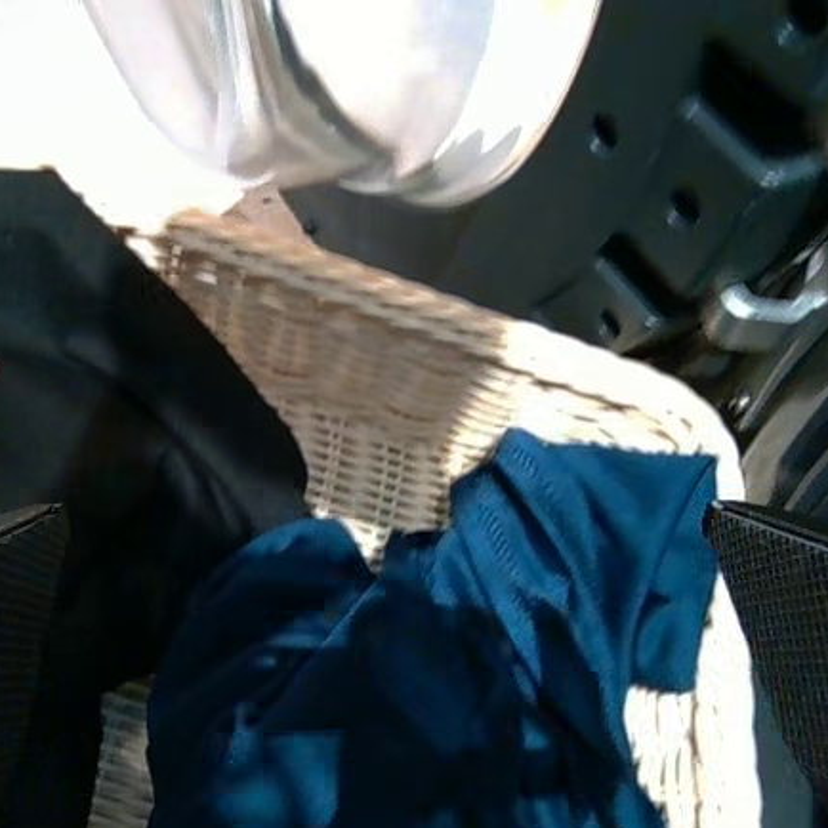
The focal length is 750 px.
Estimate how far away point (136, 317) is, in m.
0.226
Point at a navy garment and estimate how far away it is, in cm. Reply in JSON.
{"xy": [512, 615], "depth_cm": 21.5}
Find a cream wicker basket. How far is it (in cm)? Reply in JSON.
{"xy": [397, 363], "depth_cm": 22.6}
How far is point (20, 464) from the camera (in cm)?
21.0
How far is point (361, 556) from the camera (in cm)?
24.1
